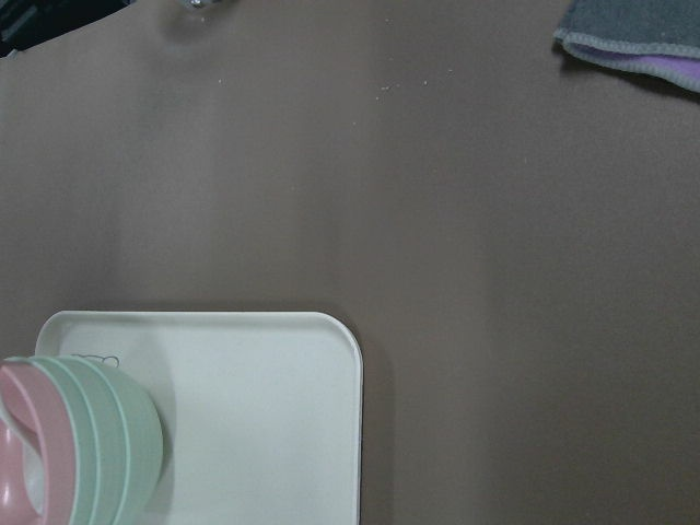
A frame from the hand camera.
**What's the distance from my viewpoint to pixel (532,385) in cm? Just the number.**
27.2

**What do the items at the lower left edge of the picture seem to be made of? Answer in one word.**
Plastic

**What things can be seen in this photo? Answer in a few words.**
Stacked bowls, a tray, a folded cloth, a tabletop

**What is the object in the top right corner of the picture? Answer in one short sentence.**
It is a folded grey cloth with a purple layer showing.

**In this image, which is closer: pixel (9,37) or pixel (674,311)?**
pixel (674,311)

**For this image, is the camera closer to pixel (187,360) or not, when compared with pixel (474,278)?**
no

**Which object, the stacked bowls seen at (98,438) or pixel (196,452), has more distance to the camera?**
pixel (196,452)

